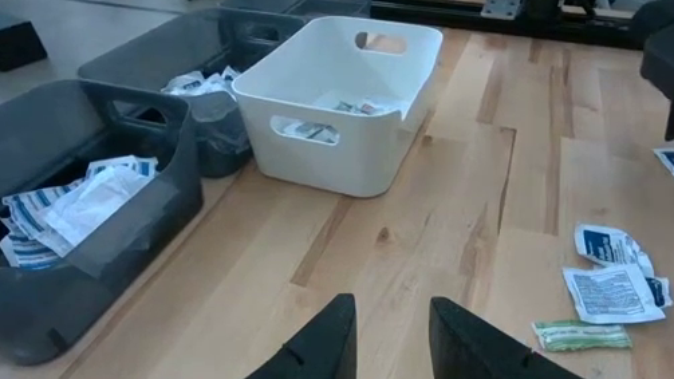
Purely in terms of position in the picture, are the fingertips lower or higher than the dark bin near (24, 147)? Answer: Lower
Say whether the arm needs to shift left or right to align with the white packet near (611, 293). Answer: Right
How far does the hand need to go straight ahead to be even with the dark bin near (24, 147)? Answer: 236 mm
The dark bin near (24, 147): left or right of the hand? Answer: Left
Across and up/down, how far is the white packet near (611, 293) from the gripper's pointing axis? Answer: 159 mm right, 78 mm down
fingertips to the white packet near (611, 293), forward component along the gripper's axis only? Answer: 162 mm
